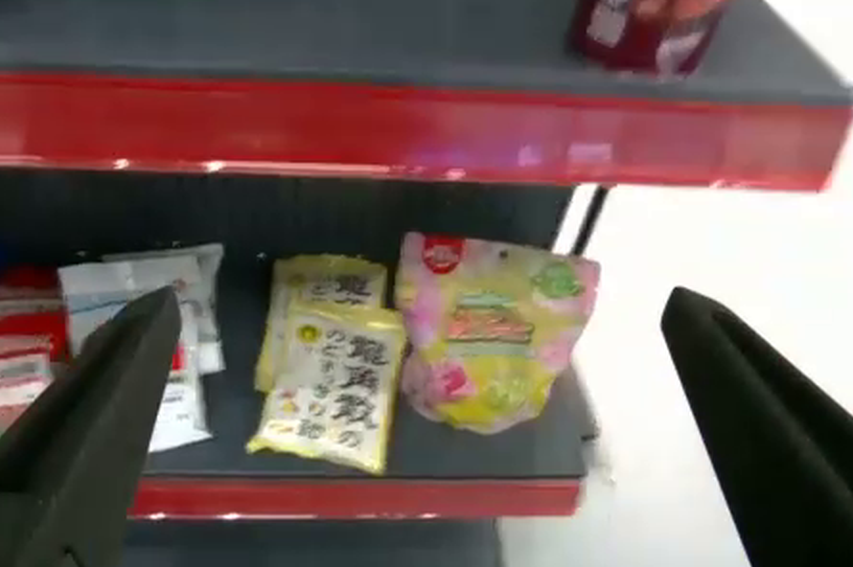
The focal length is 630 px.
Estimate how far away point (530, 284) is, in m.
0.560
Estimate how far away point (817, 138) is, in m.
0.303
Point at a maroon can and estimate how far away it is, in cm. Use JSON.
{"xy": [643, 25], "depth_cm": 27.6}
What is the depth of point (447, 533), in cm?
102.6
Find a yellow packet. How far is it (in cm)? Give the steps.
Pixel: (326, 416)
Opposite edges: (280, 373), (395, 394)
Apparent span = sqrt((395 - 280)**2 + (394 - 373)**2) = 117 px
Actual span ~ 12.3 cm
Depth = focal length * actual span / apparent span = 630 * 12.3 / 117 = 66.2 cm
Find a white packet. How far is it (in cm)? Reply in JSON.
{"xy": [200, 294], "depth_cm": 69.8}
